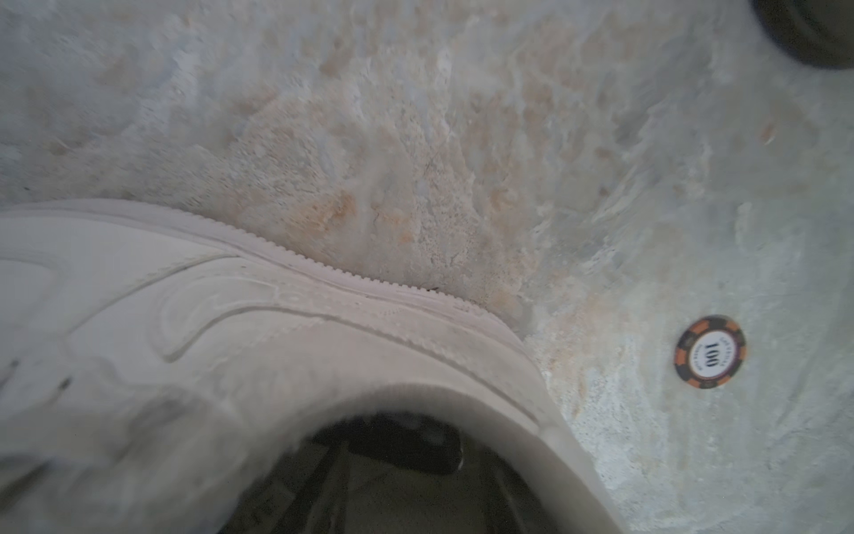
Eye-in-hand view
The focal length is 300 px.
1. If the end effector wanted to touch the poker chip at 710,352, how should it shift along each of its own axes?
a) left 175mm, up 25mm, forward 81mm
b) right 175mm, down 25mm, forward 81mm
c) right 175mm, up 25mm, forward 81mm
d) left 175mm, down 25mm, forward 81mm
b)
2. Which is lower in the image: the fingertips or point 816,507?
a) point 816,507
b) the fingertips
a)
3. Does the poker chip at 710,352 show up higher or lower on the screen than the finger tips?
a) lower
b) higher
b)
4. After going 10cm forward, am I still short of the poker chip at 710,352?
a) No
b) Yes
a)
